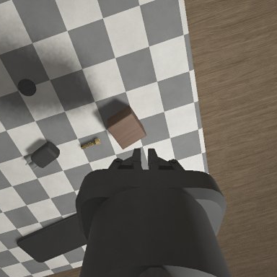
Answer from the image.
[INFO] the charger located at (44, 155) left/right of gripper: left
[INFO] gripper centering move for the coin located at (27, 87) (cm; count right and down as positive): -15, -4
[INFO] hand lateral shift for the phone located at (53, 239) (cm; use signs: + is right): -16
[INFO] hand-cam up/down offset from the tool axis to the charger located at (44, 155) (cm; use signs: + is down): 4
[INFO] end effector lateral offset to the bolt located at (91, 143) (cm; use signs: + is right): -7
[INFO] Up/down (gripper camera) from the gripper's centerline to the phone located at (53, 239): down
